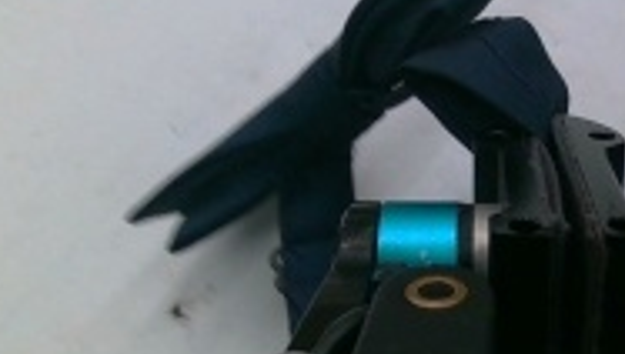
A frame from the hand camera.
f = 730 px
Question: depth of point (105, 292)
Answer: 21.2 centimetres

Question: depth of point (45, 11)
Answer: 27.3 centimetres

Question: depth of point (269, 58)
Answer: 23.5 centimetres

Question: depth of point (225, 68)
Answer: 23.8 centimetres

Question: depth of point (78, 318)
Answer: 21.0 centimetres

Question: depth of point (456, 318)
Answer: 6.8 centimetres

